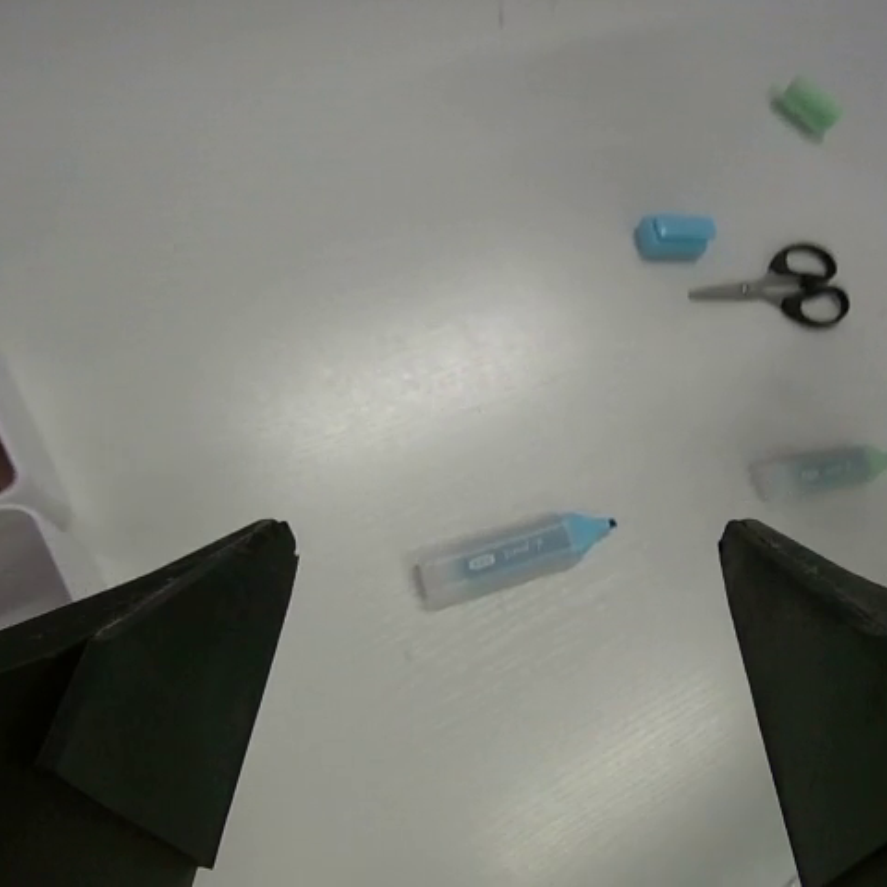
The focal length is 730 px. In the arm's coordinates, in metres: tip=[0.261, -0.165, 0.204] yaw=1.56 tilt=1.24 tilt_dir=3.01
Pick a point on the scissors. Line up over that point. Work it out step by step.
Scissors: pixel (801, 272)
Spot straight below the gripper: (380, 623)
Gap right in the image ≈ 0.253 m
Gap up in the image ≈ 0.227 m
Image right, in the arm's axes = (cos(yaw), sin(yaw)) = (cos(1.56), sin(1.56)) = (0.011, 1.000)
Image up, in the arm's axes = (-sin(yaw), cos(yaw)) = (-1.000, 0.011)
Move = gap right * image right + gap up * image up = 0.253 * (0.011, 1.000) + 0.227 * (-1.000, 0.011) = (-0.224, 0.255) m
New position = tip + move = (0.261, -0.165) + (-0.224, 0.255) = (0.037, 0.090) m
Length of the move = sqrt((-0.224)^2 + 0.255^2) = 0.339 m
Lined up to begin with (within 0.02 m)? 0.339 >= 0.02, so no
